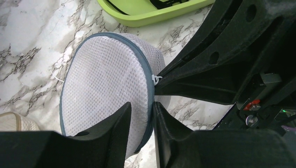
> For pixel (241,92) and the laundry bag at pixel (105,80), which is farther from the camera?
The laundry bag at pixel (105,80).
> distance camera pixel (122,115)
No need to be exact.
About 105 mm.
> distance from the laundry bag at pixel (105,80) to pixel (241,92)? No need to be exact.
About 135 mm.
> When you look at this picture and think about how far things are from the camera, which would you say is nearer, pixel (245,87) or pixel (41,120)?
Pixel (245,87).
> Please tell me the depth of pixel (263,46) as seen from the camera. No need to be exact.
About 78 mm.
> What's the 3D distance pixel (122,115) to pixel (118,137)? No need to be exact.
About 21 mm.
